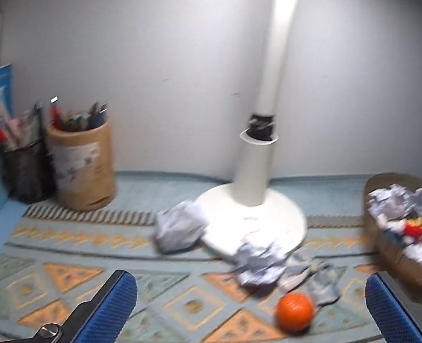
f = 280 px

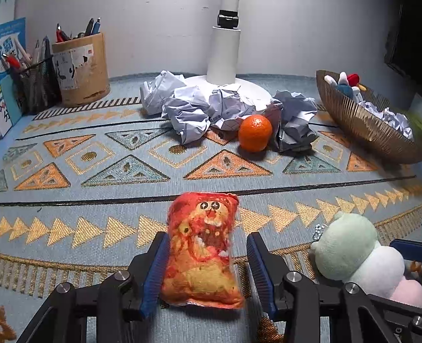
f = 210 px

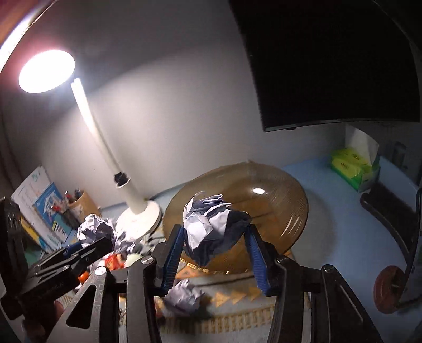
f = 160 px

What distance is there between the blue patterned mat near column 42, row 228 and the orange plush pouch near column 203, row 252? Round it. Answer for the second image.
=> 14 cm
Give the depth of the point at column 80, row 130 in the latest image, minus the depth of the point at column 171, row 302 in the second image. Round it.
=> 25 cm
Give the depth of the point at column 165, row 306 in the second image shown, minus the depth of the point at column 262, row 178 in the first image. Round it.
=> -27 cm
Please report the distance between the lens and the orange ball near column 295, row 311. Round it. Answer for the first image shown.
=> 23 cm
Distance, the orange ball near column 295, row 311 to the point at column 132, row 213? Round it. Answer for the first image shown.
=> 26 cm
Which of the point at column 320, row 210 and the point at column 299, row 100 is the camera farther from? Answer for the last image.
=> The point at column 320, row 210
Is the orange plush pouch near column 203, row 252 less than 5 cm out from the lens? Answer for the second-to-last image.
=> No
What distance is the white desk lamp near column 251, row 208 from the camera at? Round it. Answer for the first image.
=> 38 cm
